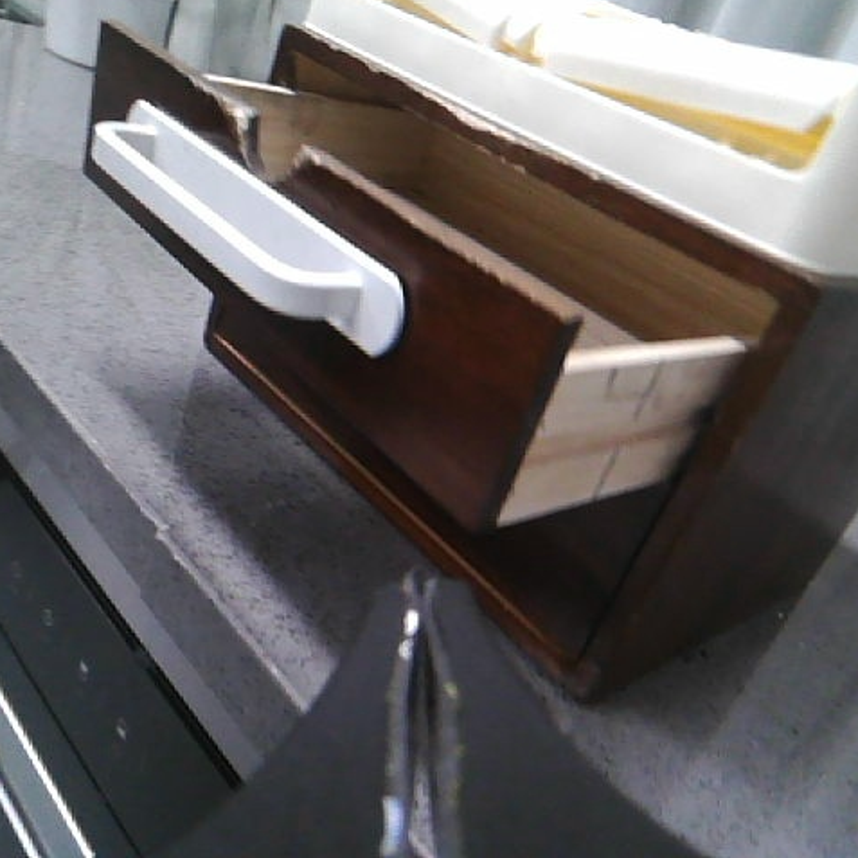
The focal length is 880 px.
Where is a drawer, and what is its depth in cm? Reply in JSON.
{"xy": [547, 367], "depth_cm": 25.2}
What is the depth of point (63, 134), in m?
0.896
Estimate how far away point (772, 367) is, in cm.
32.7
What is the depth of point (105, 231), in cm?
71.0
